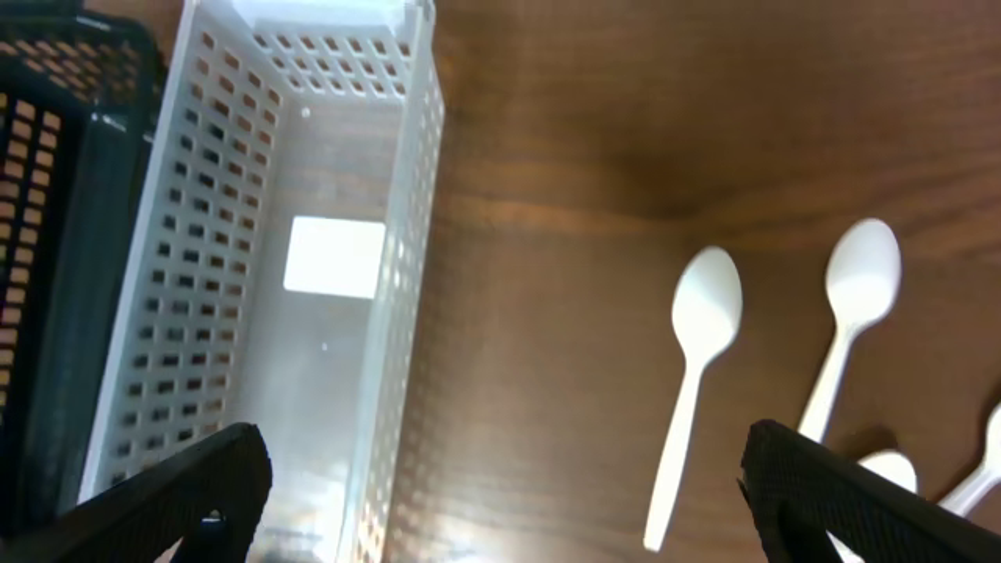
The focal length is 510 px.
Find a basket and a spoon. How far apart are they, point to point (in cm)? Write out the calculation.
Basket: at (261, 338), depth ≈ 30.7 cm
Spoon: at (707, 307), depth ≈ 28.4 cm
Gap across the image ≈ 26.2 cm
Depth gap = 30.7 - 28.4 = 2.3 cm
Straight-line distance = sqrt(gap across the image^2 + depth gap^2) = sqrt(26.2^2 + 2.3^2) = 26.3 cm
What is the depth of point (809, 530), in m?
0.081
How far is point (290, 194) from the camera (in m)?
0.315
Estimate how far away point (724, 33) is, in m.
0.306
